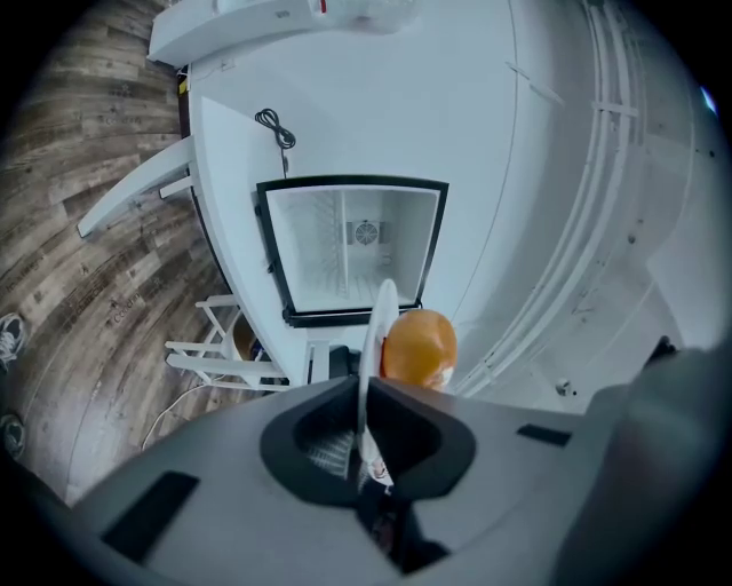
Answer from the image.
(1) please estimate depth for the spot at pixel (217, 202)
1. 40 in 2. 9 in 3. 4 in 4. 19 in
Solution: 2
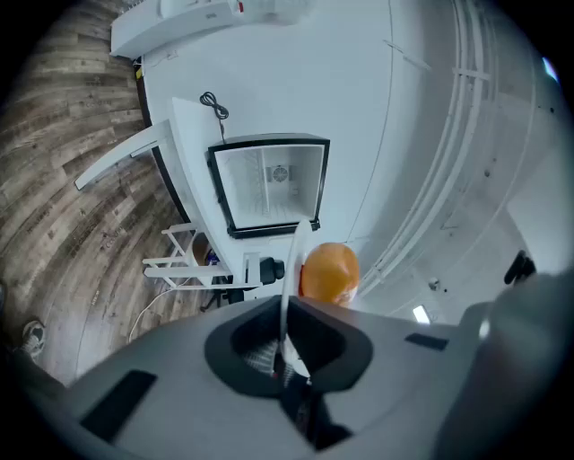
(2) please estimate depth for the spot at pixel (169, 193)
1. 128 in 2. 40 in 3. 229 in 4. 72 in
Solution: 2
